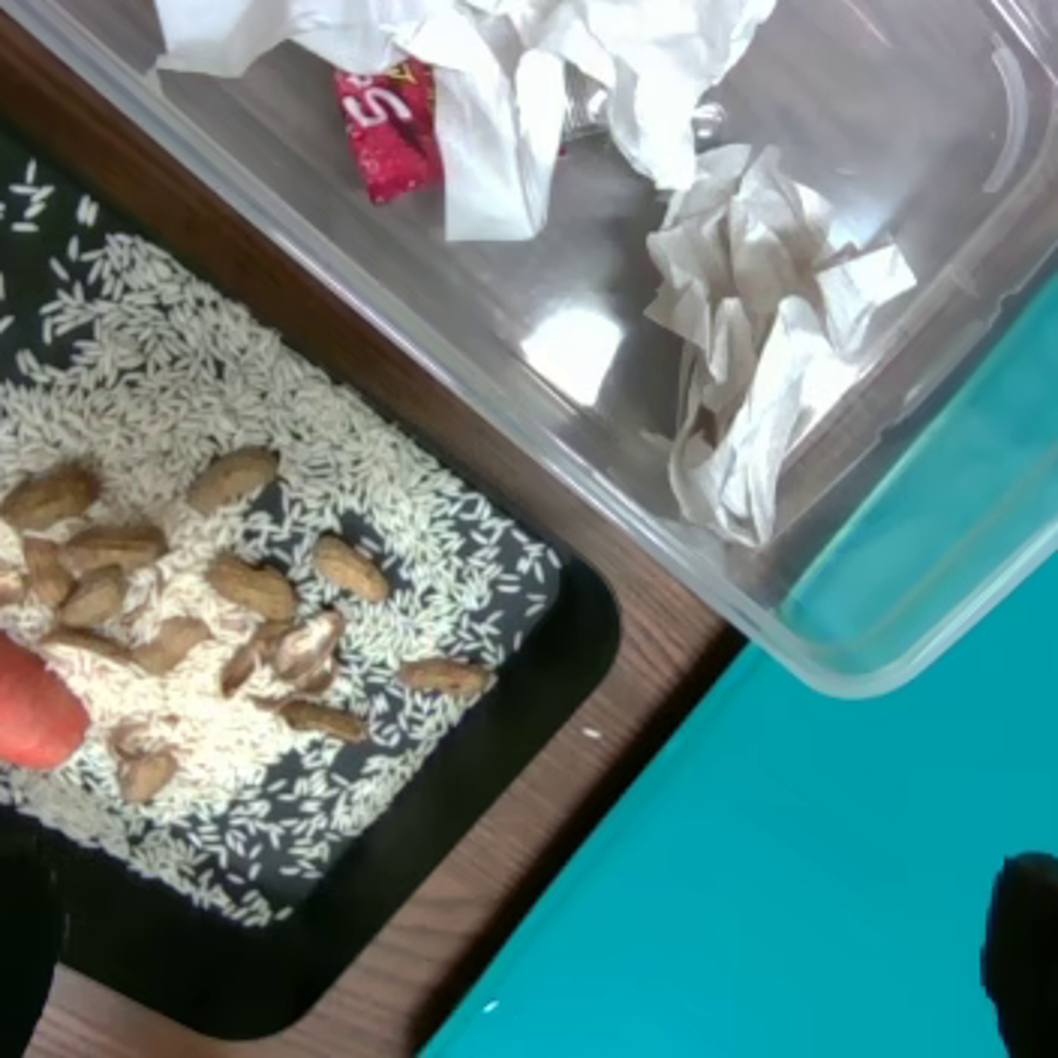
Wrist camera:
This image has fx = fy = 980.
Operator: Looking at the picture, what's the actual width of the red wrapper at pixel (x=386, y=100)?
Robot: Something like 0.8 inches.
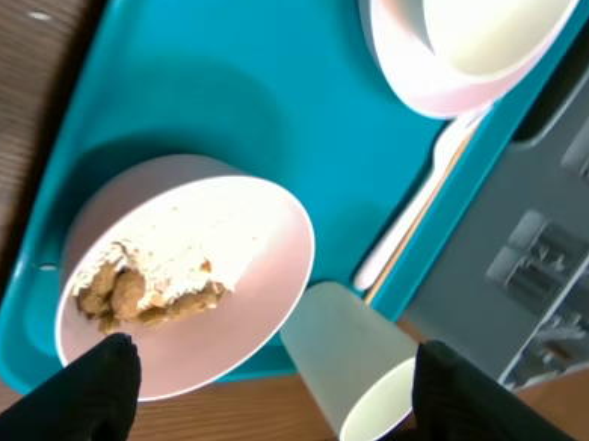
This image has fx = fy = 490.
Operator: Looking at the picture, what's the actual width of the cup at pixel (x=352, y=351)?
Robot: Something like 2.6 inches.
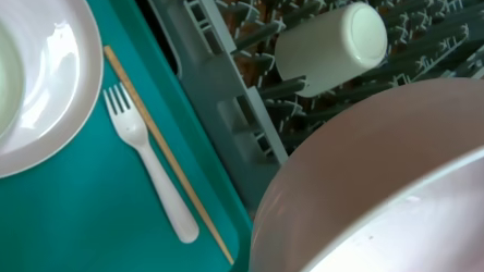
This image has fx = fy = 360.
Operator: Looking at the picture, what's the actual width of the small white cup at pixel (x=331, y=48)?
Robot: Something like 2.4 inches.
